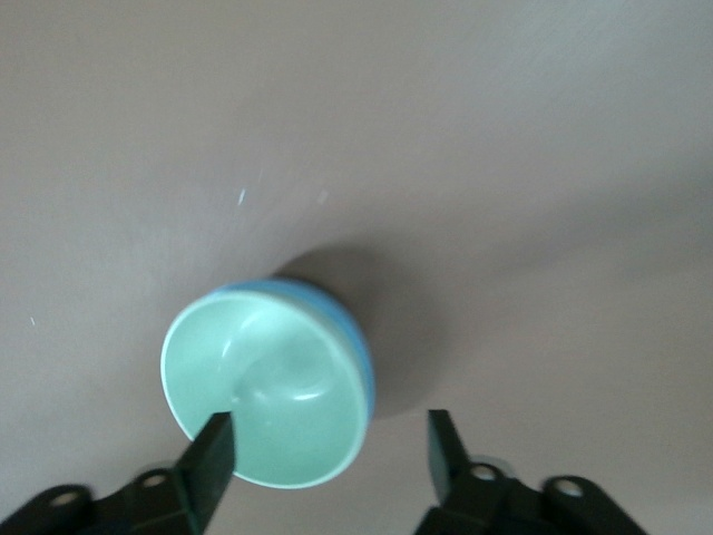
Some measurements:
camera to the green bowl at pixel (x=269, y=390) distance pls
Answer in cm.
28.8 cm
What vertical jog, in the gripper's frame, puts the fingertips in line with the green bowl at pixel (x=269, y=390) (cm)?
3.5 cm down
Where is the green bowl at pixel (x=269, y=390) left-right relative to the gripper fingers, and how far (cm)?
4.8 cm to the left
